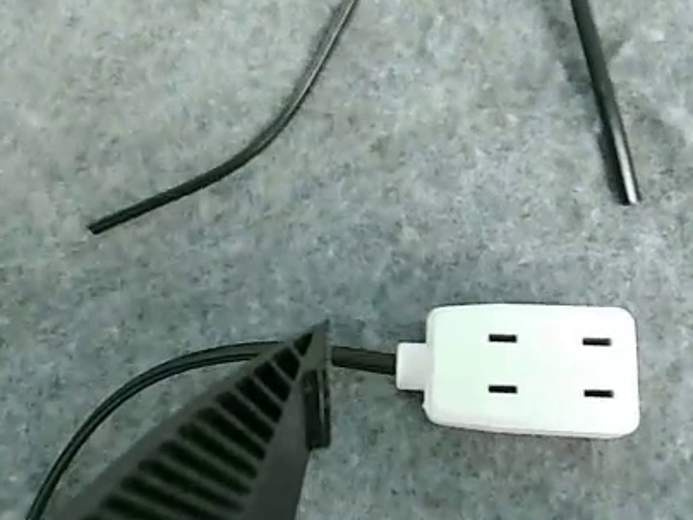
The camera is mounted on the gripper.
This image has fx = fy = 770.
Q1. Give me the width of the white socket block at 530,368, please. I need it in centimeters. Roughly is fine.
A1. Maybe 3 centimetres.

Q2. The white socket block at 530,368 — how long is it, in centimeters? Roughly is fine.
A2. Looks like 6 centimetres.

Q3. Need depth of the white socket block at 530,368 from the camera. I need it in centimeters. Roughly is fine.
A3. 18 centimetres from the camera.

